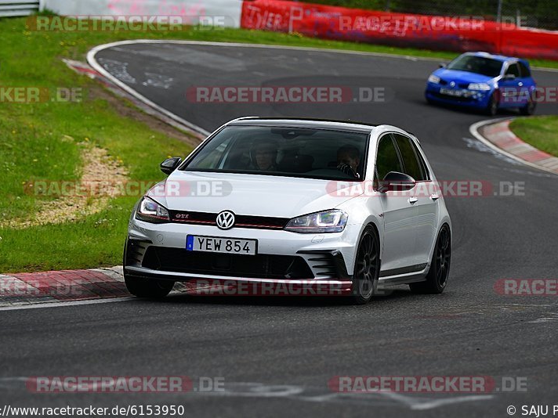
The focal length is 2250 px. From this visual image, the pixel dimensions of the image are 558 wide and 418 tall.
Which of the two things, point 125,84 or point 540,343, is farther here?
point 125,84

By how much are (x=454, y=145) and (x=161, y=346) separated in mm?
35235

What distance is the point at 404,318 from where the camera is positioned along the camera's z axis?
55.2 ft

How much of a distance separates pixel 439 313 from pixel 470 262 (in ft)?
31.3

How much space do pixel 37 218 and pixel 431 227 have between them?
651cm

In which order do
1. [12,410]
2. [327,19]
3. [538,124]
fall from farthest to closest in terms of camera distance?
[327,19] → [538,124] → [12,410]

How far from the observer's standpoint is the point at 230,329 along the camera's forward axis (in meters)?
14.8

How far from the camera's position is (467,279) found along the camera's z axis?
24665 mm

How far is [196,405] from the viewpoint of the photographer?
1070cm

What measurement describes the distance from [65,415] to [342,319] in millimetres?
6135

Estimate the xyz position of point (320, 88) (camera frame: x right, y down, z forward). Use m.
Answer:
(1.04, -2.99, 55.97)

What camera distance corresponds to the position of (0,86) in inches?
1647

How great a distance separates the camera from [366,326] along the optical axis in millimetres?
15693

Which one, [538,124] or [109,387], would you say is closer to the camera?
[109,387]

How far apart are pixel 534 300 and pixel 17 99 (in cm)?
2104

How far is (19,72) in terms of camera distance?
150 ft

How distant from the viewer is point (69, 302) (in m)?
17.0

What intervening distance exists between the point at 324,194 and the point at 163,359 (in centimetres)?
527

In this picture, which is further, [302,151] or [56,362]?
[302,151]

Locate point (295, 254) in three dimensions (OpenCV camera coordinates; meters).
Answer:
(0.12, 0.34, 16.91)

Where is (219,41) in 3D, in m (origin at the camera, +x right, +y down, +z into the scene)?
(-1.78, -5.02, 67.69)

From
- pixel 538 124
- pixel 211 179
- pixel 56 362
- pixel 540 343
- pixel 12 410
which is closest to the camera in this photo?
pixel 12 410

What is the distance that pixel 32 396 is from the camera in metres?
10.9
